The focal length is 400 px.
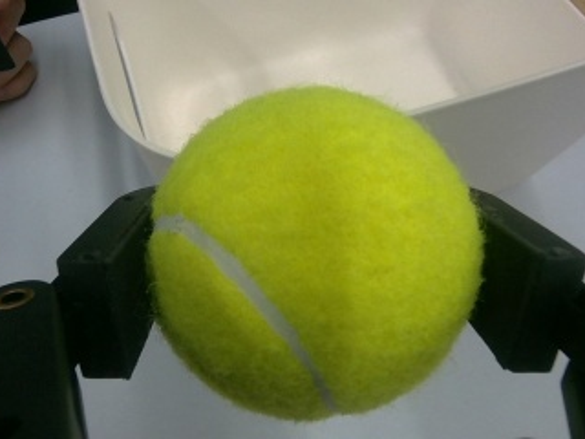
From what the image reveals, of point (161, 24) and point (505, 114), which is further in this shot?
point (161, 24)

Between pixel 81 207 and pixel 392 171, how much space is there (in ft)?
0.85

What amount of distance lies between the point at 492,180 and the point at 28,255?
29.5 centimetres

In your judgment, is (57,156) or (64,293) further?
(57,156)

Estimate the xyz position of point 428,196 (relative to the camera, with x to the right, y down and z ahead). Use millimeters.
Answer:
(22, -4, 66)

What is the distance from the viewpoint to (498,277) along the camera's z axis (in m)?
0.08

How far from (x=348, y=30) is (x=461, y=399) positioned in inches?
10.95

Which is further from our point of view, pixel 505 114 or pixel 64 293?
pixel 505 114

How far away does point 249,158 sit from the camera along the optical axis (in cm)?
6.2

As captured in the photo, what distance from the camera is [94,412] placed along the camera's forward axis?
21.4cm

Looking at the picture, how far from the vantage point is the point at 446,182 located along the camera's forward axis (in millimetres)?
70

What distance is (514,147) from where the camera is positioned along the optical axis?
0.20 metres

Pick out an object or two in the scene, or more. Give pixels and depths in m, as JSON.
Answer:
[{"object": "yellow-green tennis ball", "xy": [317, 247], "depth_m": 0.059}]

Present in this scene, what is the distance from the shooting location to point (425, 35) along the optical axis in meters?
0.34

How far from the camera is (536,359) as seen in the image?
3.12 inches

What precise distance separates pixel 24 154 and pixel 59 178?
0.121 ft

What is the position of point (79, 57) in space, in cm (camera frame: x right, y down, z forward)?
(-18.0, -13.7, 32.5)

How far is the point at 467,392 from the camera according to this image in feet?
0.75
